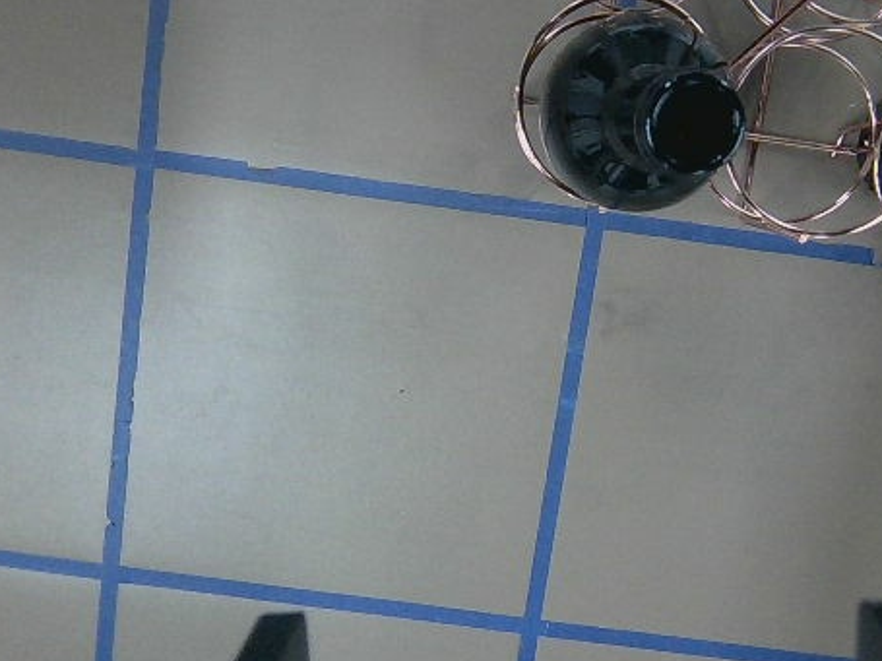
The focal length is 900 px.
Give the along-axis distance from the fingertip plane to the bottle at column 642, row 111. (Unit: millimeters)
81 mm
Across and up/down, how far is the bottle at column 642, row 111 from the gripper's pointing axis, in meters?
Right 0.022 m, then up 0.099 m
